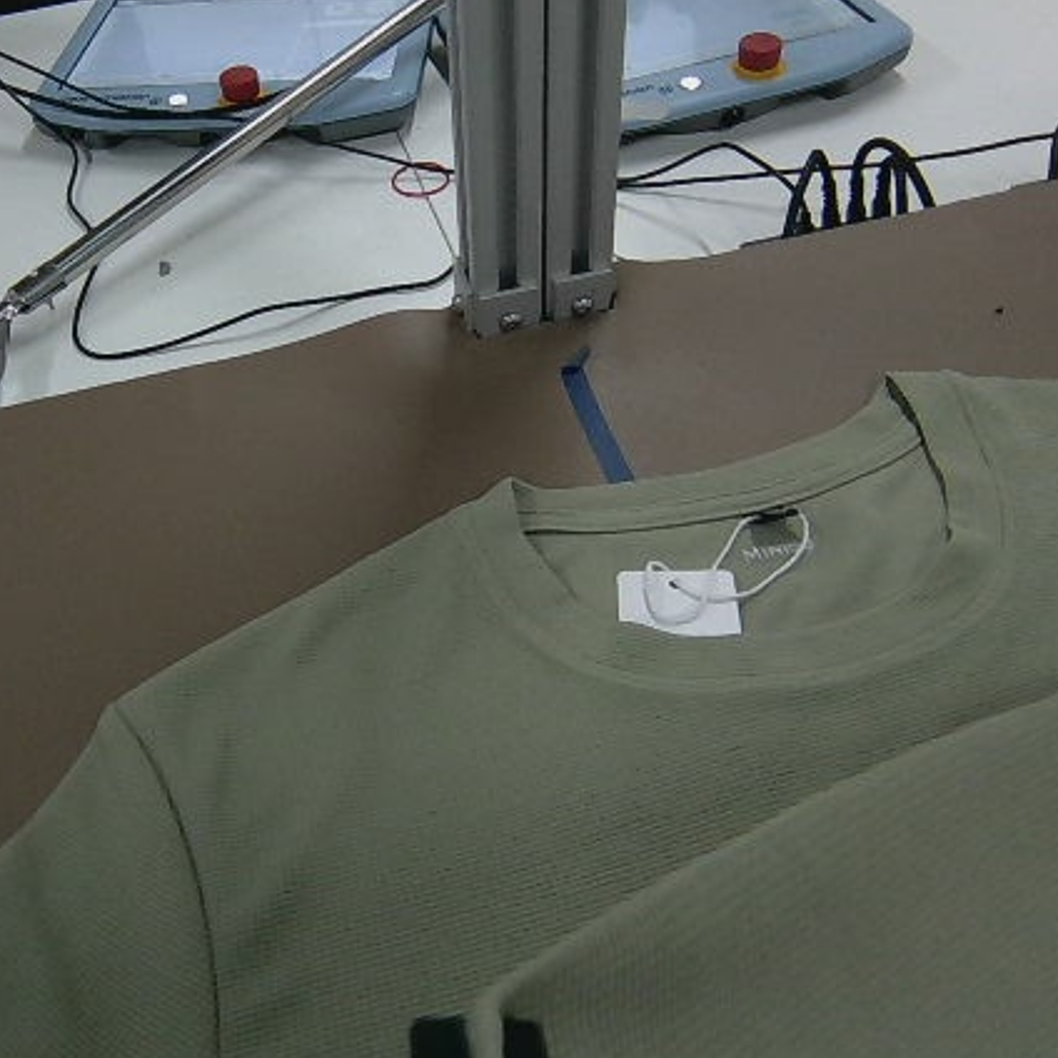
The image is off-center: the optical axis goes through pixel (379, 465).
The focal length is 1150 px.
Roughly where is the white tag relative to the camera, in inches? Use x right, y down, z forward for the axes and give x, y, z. (3.7, 1.8, 16.1)
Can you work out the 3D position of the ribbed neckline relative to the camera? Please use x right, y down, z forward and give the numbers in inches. (8.3, -0.9, 17.9)
